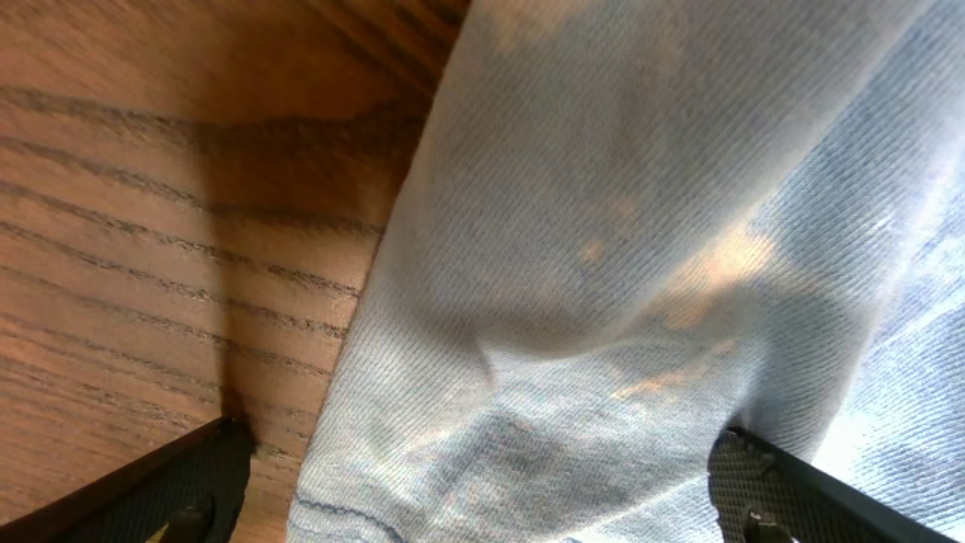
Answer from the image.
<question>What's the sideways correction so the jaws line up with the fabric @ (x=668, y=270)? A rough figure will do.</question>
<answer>Right 3 centimeters.</answer>
